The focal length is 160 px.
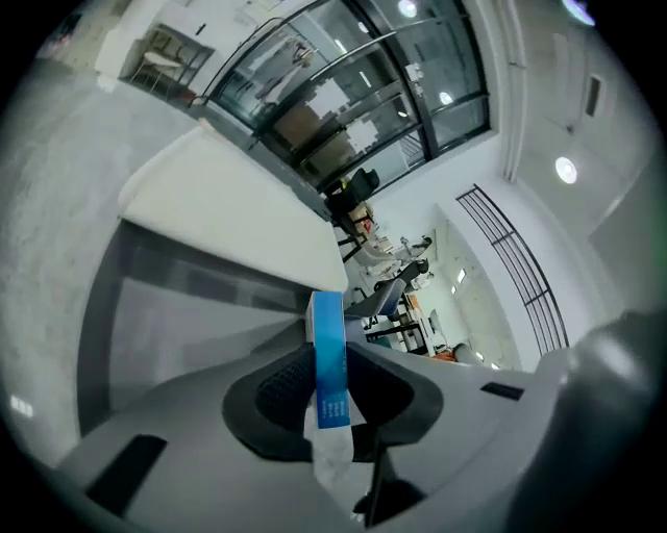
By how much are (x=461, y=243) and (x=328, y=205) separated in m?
3.47

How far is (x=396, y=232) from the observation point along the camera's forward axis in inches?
163.77

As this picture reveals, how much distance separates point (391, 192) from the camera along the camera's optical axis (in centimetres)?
302.3

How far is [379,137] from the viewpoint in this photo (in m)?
2.28

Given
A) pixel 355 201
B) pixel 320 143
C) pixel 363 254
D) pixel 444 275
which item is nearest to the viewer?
pixel 363 254

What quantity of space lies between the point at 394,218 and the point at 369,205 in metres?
0.91

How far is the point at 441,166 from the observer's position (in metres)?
2.51

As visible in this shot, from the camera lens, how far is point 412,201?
327.0cm

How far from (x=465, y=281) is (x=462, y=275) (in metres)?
0.34

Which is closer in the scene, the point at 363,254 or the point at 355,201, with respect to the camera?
the point at 363,254

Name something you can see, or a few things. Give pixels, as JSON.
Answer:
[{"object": "open box", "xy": [156, 303]}, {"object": "blue bandage box", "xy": [328, 353]}]

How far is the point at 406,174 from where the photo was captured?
9.526 ft

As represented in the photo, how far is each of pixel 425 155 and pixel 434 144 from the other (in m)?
0.32

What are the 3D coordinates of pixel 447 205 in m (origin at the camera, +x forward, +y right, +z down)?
(3.257, 2.936, -1.535)

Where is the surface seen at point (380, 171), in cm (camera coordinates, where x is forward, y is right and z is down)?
(291.1, 105.7, -200.5)

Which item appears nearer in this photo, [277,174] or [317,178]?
[277,174]

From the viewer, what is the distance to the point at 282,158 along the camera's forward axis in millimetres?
2376

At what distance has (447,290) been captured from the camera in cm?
541.9
